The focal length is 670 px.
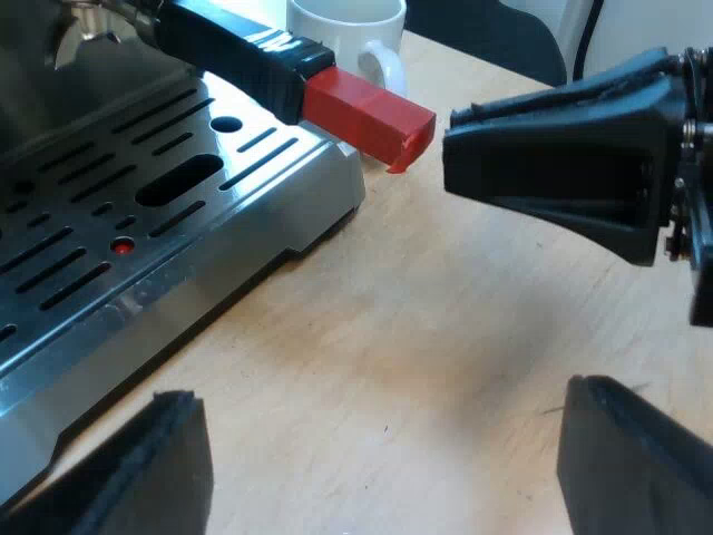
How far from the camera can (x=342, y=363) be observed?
35.7 cm

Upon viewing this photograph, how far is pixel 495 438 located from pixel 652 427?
24.8 centimetres

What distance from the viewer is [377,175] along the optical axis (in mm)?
483

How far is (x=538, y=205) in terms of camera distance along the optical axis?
0.208 m

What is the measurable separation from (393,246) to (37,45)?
8.84 inches

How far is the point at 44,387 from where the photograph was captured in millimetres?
268

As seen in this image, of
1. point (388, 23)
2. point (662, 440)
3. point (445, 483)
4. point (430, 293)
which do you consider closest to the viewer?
point (662, 440)

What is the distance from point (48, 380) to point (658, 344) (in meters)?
0.321

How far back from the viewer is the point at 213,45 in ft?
0.852

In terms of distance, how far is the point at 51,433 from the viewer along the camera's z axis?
0.905ft

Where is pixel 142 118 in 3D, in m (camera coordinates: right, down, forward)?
(-0.130, -0.097, 0.396)

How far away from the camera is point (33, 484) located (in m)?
0.291

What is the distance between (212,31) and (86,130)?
0.517 feet

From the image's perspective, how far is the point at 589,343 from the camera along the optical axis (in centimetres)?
38.9

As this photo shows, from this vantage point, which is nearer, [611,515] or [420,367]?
[611,515]

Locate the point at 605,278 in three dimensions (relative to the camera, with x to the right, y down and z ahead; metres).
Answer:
(0.152, -0.004, 0.432)

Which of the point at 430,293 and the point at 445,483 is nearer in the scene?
the point at 445,483
